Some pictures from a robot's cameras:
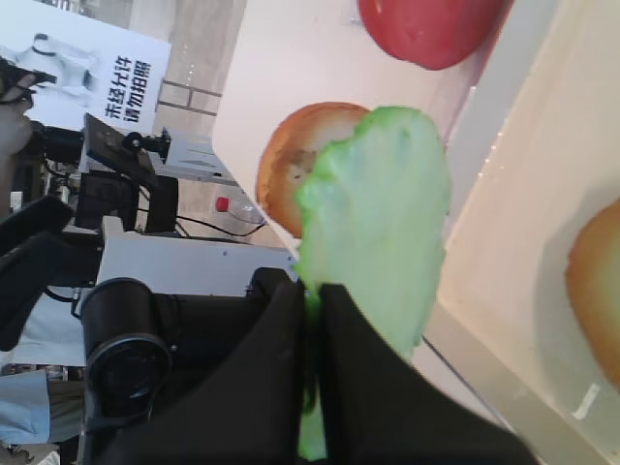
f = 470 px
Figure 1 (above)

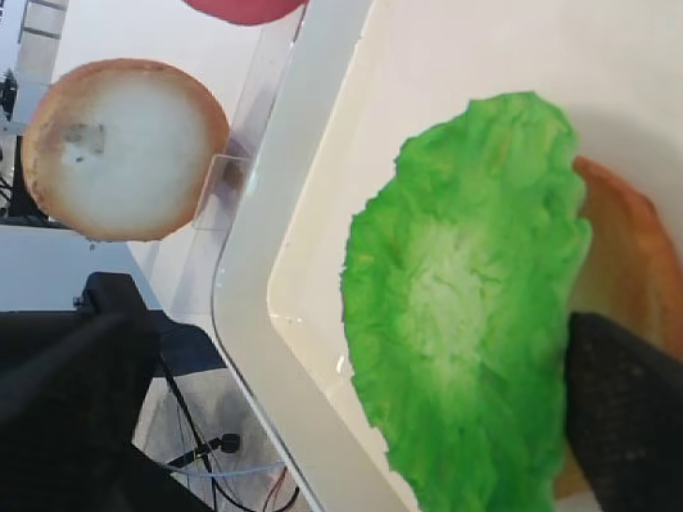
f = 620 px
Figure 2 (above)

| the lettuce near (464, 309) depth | 12.9 cm |
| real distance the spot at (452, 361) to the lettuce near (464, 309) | 1.1 cm |
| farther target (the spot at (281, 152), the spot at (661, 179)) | The spot at (281, 152) |
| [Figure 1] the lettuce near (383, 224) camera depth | 13.9 cm |
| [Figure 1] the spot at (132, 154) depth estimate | 113.5 cm |
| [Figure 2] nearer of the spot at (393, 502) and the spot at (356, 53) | The spot at (393, 502) |
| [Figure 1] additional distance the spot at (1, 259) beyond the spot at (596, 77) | 5.9 cm |
